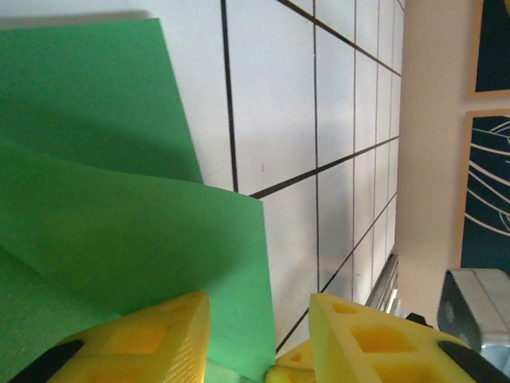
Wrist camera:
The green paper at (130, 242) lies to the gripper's left.
